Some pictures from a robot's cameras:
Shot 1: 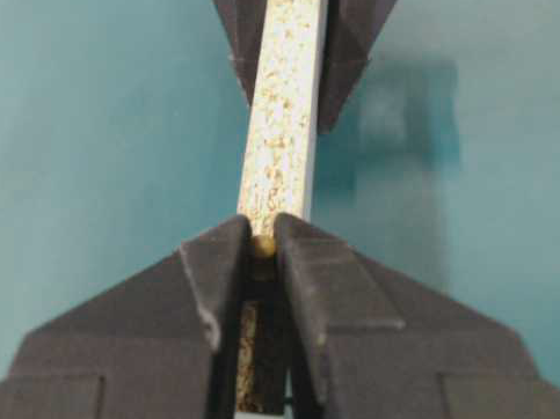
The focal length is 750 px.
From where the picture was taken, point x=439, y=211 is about 0.188 m away.
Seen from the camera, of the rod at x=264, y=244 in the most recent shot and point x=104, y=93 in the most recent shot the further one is point x=104, y=93 in the most recent shot.
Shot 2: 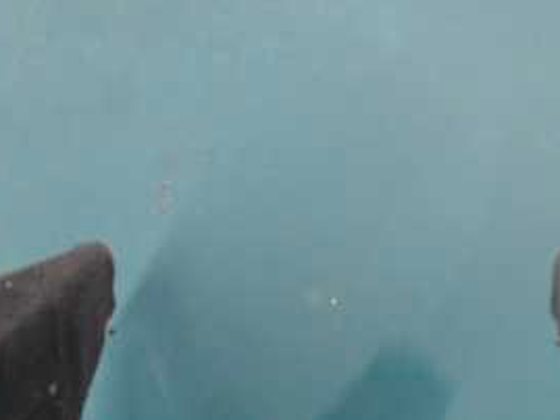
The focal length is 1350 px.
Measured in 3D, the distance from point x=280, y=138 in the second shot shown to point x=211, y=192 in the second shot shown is 0.013 m.
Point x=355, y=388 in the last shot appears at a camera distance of 0.182 m.
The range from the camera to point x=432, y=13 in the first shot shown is 0.219 m.
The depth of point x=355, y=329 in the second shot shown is 0.184 m.
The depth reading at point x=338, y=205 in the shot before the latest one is 0.189 m.
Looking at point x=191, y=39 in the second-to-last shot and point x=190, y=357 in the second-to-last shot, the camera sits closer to point x=190, y=357 in the second-to-last shot.
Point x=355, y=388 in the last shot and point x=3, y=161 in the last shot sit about 0.056 m from each other.
